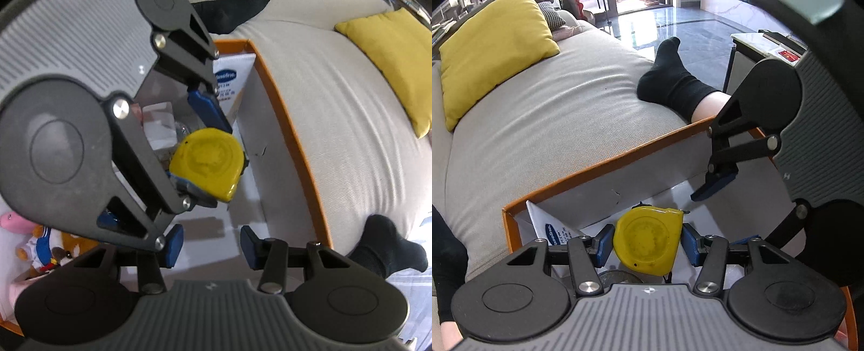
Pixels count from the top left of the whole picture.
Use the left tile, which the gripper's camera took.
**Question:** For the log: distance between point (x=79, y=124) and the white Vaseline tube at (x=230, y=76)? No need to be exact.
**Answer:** It's about 0.18 m.

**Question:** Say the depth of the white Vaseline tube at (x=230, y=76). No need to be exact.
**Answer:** Estimated at 0.20 m.

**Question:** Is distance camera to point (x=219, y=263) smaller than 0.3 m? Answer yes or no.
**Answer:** Yes.

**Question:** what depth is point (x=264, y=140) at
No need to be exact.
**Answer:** Looks like 0.21 m.

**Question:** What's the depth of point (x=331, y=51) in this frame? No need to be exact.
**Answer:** Estimated at 0.35 m.

